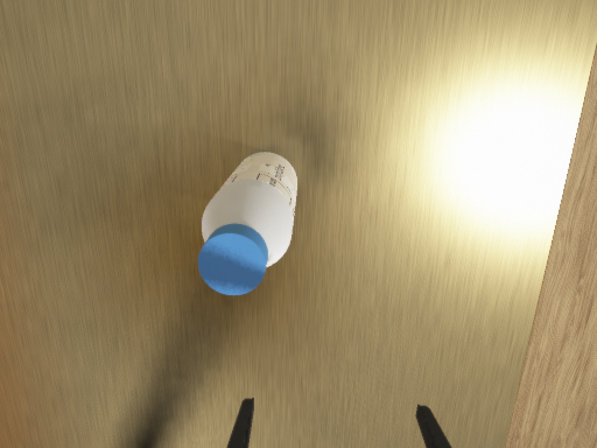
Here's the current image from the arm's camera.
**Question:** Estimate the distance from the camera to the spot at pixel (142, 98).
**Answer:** It's about 0.313 m away.

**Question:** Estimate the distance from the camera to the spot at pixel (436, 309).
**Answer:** It's about 0.364 m away.

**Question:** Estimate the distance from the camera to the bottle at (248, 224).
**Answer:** It's about 0.201 m away.

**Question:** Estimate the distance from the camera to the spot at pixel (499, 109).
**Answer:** It's about 0.309 m away.

